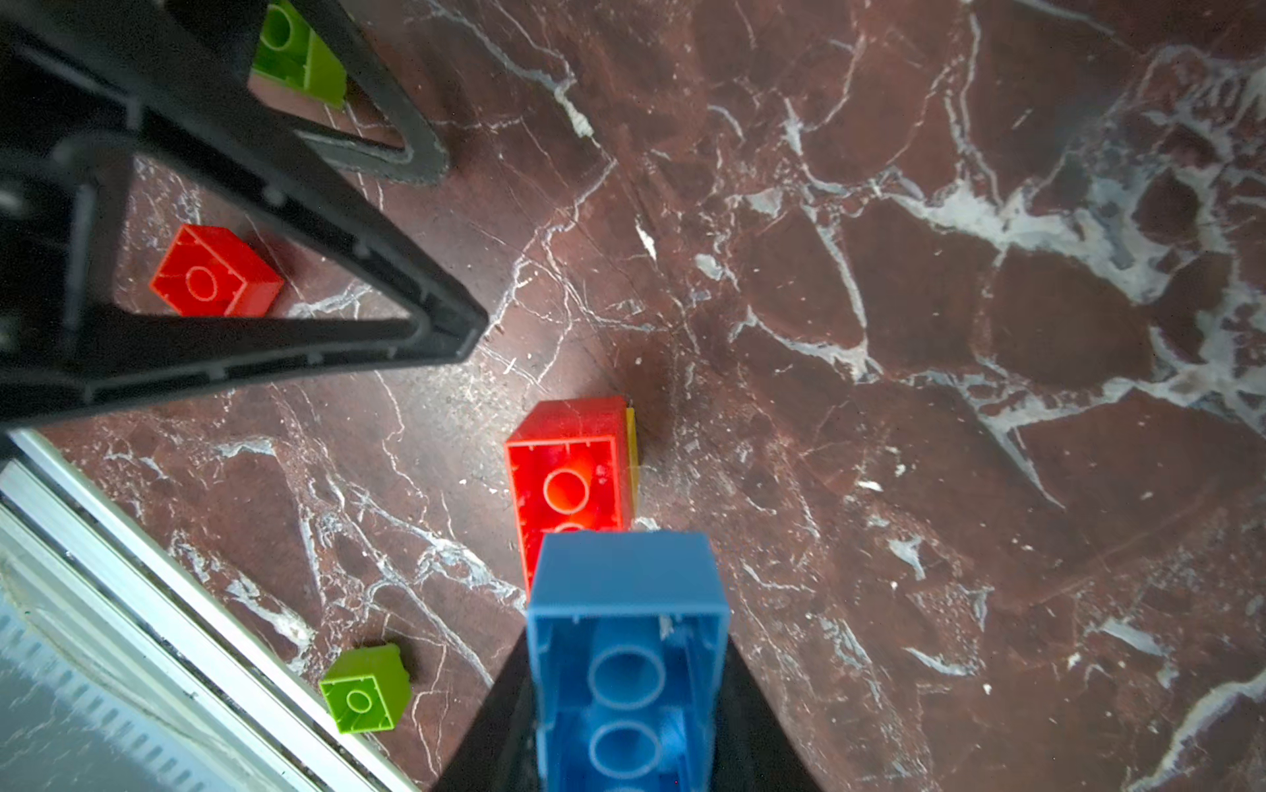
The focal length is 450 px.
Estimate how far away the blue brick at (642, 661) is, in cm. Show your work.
True size ≈ 3.1 cm
Endpoints: (530, 661), (723, 661)
Apparent size = 723 − 530 = 193 px
Distance from the camera = focal length × true size ÷ apparent size = 450 × 3.1 ÷ 193 = 7.2 cm
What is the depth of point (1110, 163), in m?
0.167
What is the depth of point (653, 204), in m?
0.183
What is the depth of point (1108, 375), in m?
0.185
